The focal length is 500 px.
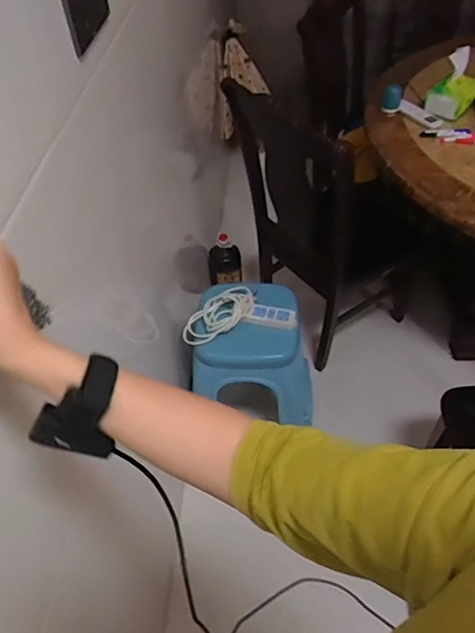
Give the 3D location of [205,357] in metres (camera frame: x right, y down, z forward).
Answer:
(-0.084, 0.107, 1.322)

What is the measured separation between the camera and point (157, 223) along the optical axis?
1.754 meters

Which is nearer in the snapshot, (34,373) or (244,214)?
(34,373)

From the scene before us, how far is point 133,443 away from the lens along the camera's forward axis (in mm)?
412

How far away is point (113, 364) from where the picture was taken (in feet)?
1.388

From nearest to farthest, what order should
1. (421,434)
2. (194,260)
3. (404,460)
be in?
(404,460) < (421,434) < (194,260)

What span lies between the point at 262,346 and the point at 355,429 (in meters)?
0.663

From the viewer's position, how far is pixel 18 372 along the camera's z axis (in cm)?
38.8

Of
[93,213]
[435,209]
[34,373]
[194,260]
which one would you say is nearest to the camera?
[34,373]

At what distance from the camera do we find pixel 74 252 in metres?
1.361

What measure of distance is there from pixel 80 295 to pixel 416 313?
3.543 ft

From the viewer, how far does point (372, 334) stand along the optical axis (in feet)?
5.781

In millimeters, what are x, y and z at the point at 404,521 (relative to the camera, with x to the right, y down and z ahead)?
(102, 125, 306)

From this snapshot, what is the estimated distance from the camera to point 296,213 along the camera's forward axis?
135.7cm

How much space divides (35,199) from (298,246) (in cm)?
72.1

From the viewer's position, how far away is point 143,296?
4.772ft

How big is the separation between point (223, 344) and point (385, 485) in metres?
0.985

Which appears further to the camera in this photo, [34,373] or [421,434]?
[421,434]

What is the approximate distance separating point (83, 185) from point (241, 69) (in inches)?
46.67

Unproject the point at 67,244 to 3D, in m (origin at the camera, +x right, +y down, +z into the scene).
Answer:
(-0.453, -0.193, 1.345)

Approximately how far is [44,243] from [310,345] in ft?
3.430

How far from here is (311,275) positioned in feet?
5.124
